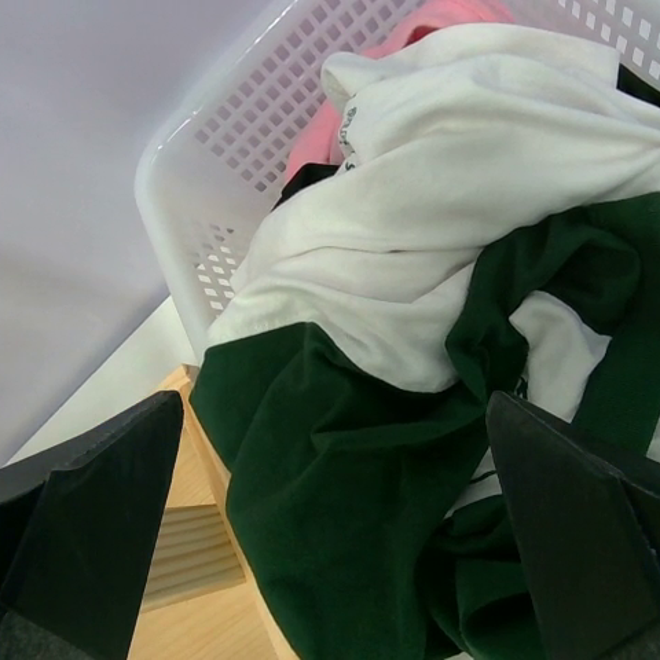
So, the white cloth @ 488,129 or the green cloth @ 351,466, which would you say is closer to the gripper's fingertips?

The green cloth.

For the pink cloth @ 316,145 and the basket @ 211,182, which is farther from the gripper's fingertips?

The basket.

